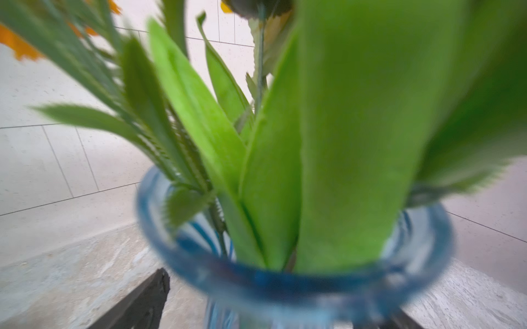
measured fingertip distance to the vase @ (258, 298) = 2.0 inches.
